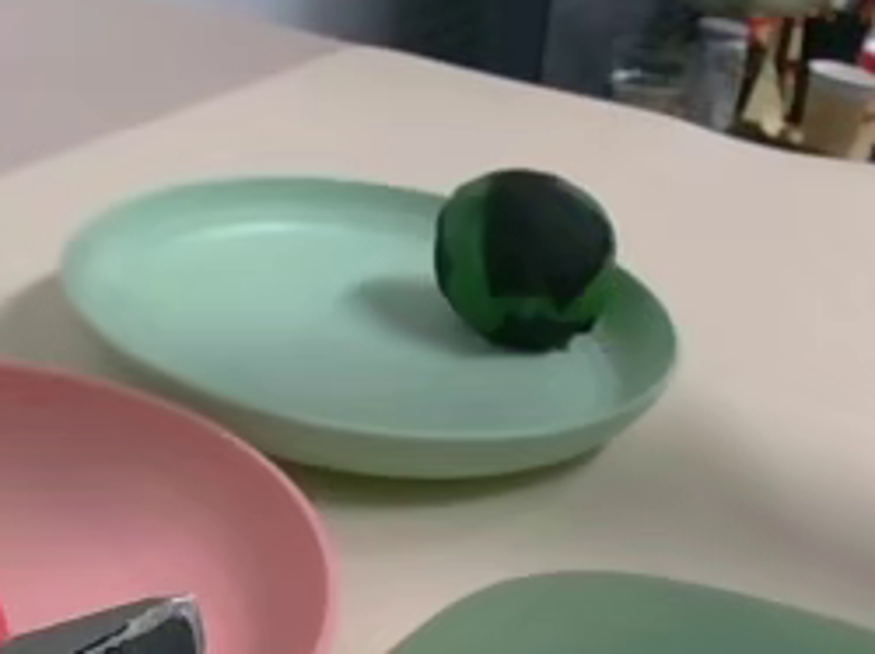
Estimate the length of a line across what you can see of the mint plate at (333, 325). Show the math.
True span ~ 19.1 cm
Opposite edges: (64, 290), (675, 370)
Span in pixels = sqrt((675 - 64)**2 + (370 - 290)**2) = 616 px
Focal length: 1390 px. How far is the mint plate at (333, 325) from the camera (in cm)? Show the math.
Distance = focal length * true span / span in pixels = 1390 * 19.1 / 616 = 43.1 cm
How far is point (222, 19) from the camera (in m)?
0.844
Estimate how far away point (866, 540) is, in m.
0.397
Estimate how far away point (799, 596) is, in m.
0.367
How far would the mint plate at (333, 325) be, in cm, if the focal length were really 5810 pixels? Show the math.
Distance = focal length * true span / span in pixels = 5810 * 19.1 / 616 = 180.1 cm
